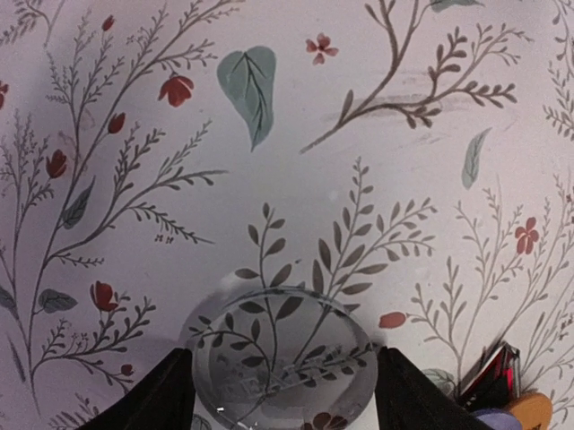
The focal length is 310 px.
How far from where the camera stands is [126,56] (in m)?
0.09

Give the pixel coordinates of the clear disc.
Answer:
(282, 356)

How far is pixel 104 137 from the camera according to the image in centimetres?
9.2

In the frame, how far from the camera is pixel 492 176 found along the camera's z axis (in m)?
0.09

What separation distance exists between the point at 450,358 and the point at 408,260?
0.04 m

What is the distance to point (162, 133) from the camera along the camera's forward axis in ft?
0.30

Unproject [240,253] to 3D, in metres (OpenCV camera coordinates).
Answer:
(-0.014, 0.013, 0.093)

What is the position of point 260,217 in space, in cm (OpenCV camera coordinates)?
(-0.7, 0.2, 9.3)

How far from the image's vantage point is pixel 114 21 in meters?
0.09

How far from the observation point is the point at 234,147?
9.2cm

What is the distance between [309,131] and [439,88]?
48 millimetres

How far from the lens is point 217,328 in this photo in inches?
3.65

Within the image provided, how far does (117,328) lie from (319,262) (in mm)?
77

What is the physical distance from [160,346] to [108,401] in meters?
0.04

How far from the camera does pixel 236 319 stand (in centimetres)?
9.2
